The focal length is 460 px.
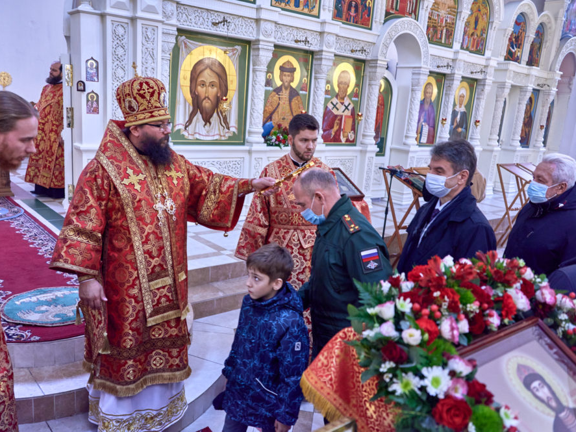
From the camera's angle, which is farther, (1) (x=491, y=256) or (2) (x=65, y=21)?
(2) (x=65, y=21)

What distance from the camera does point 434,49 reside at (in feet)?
33.0

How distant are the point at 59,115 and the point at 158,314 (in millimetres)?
5535

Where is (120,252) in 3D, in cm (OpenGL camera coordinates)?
(-90, -20, -243)

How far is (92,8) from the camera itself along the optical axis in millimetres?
5530

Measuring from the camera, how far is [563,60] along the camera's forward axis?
47.8ft

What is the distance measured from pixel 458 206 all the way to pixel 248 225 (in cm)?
153

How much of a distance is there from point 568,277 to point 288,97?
6.72m

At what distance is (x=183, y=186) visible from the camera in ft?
8.82

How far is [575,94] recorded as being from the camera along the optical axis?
15.4ft

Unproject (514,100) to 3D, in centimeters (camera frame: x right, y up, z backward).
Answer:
(631, 322, -1295)

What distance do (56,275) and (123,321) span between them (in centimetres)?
219

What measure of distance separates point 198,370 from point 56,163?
194 inches

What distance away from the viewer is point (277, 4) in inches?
289

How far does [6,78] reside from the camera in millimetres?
12215

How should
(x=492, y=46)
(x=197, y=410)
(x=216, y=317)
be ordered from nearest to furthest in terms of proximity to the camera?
(x=197, y=410), (x=216, y=317), (x=492, y=46)

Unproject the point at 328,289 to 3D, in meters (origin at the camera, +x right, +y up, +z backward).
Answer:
(0.20, -0.36, -2.24)

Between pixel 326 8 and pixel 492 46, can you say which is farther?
pixel 492 46

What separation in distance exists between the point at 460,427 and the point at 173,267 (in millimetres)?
1874

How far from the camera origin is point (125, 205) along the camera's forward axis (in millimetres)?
2400

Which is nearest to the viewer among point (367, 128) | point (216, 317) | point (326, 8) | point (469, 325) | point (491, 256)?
point (469, 325)

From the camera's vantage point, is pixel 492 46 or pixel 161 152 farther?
pixel 492 46

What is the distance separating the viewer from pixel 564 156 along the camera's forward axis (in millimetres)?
3181
